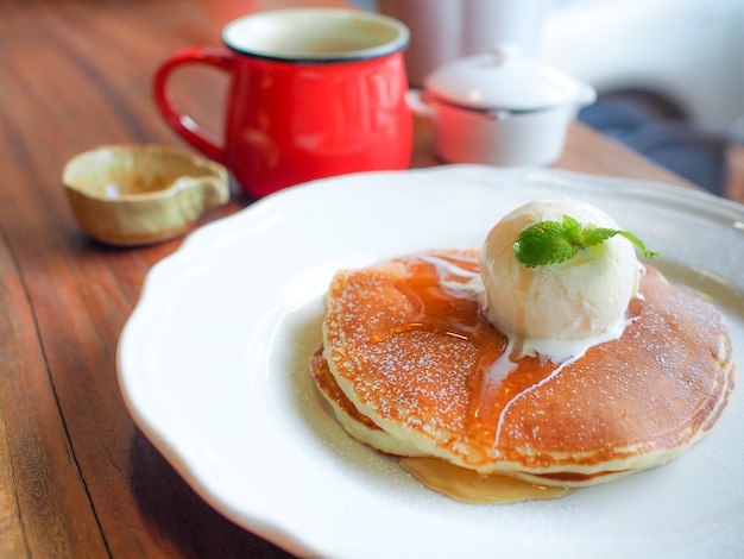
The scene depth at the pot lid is 496 millimeters.
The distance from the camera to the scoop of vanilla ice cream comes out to 369 millimeters.
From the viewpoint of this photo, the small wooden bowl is 484 millimeters away.
